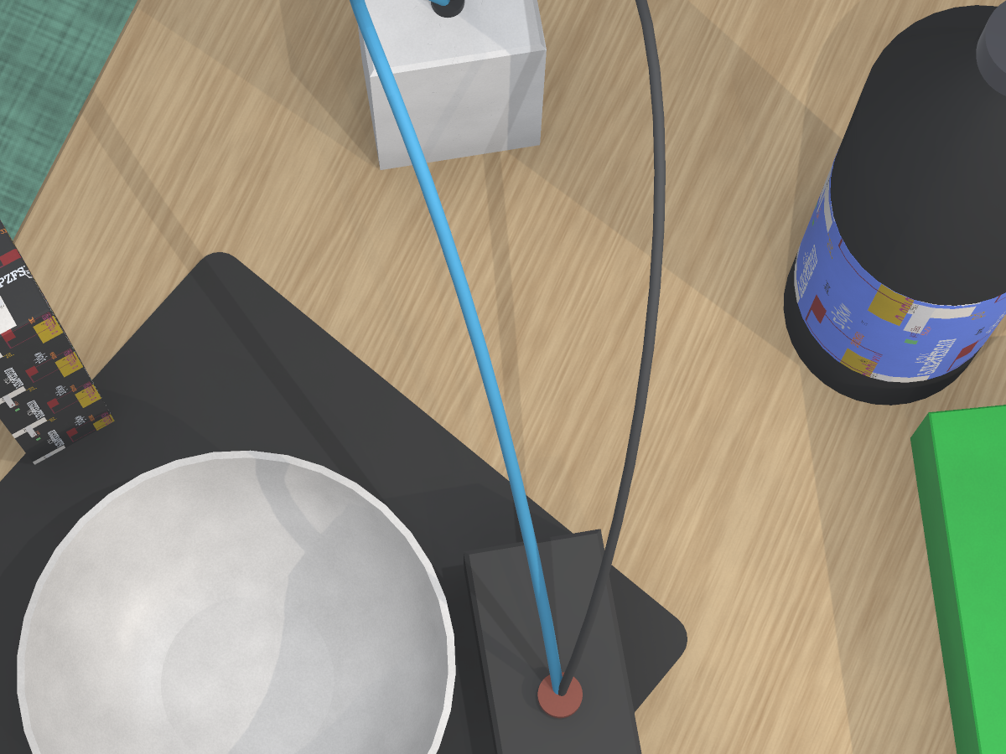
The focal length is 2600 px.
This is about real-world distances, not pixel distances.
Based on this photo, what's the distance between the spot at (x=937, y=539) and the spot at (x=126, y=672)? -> 34.1 cm or so.
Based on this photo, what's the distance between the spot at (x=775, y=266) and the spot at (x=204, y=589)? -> 28.4 cm or so.
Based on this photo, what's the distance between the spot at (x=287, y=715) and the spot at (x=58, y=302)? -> 20.8 cm or so.
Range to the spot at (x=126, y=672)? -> It's 107.9 cm away.
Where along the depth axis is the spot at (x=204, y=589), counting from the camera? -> 109.1 cm from the camera.
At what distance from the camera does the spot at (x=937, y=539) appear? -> 107.7 cm, roughly.
